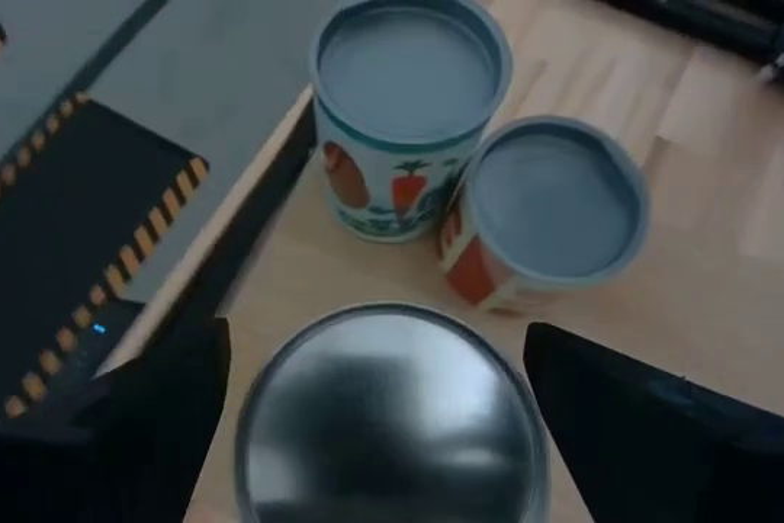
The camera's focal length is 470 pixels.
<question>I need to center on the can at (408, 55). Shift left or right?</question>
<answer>Going by the photo, right.</answer>
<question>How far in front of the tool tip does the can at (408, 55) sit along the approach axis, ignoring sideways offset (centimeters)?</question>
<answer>Approx. 8 cm.</answer>
